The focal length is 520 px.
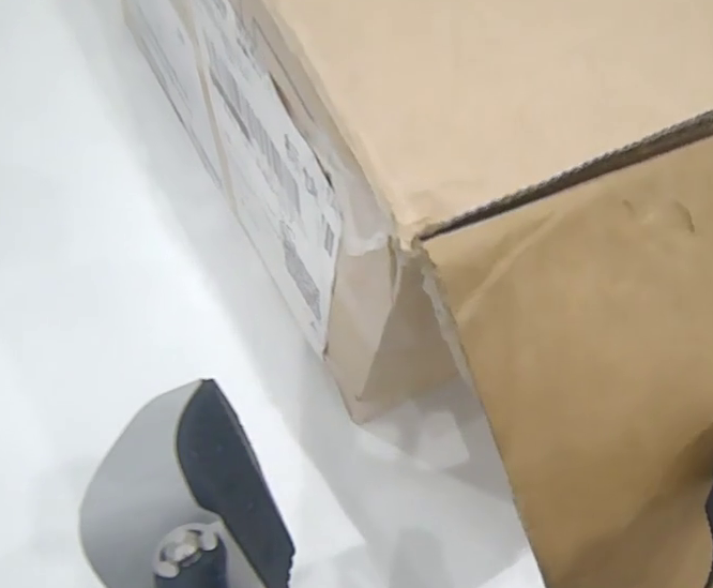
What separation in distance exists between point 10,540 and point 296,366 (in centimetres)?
12.8

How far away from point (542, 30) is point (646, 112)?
0.088 feet

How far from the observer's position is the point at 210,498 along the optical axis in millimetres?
94

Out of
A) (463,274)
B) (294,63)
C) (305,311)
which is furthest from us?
(305,311)

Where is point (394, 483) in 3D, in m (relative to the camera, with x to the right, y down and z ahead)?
(0.016, 0.087, 0.228)

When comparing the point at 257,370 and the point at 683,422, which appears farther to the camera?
the point at 257,370

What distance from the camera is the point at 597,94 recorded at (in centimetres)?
10.2

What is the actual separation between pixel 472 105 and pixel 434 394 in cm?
16.8

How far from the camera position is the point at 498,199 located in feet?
0.301

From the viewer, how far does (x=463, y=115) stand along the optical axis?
0.099 meters

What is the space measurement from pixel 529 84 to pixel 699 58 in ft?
0.142

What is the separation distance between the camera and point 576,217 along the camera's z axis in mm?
93

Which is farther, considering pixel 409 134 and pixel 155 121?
pixel 155 121

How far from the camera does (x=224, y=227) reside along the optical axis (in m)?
0.271

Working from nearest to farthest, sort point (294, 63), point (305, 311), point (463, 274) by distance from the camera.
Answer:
1. point (463, 274)
2. point (294, 63)
3. point (305, 311)

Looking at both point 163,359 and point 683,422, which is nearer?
point 683,422

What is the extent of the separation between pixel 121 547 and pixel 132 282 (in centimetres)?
18.4

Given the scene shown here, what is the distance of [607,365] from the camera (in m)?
0.097

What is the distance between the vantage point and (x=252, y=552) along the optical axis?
95 mm

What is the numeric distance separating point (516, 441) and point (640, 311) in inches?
1.52

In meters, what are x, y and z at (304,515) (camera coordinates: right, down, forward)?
(-0.024, 0.096, 0.220)

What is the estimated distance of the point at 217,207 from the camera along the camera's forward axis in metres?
0.275

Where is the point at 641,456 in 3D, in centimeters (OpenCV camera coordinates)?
(6.4, 3.6, 10.1)
